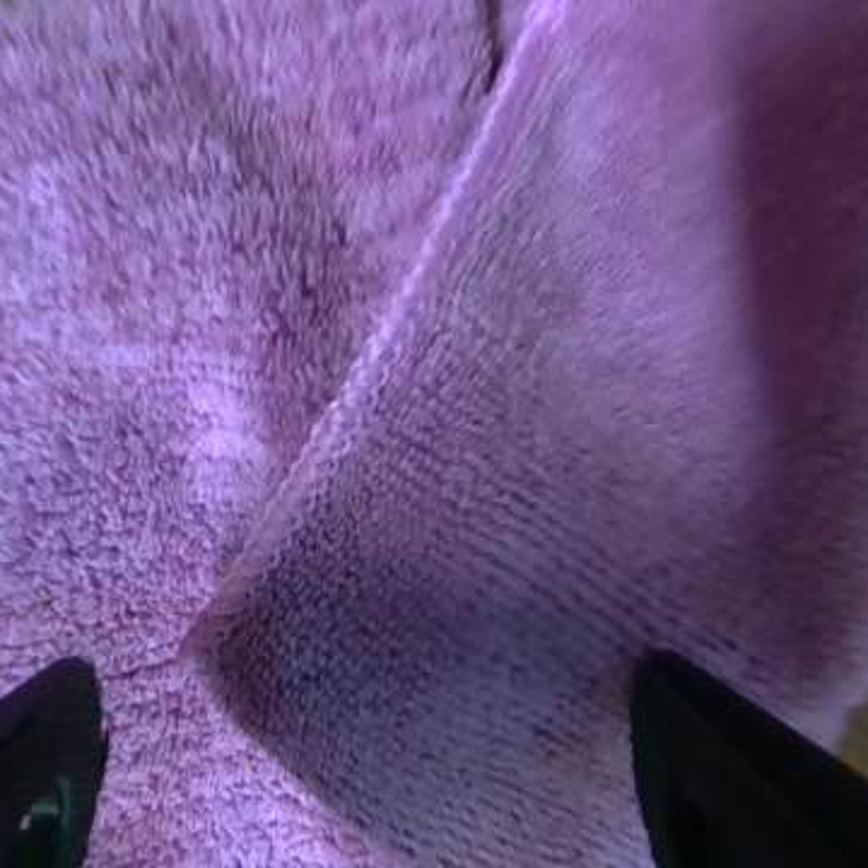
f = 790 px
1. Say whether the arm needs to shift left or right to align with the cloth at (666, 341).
Right.
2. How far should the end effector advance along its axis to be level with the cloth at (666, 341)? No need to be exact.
3 centimeters.
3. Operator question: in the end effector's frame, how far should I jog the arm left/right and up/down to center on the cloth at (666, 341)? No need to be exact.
Right: 4 centimeters, up: 4 centimeters.
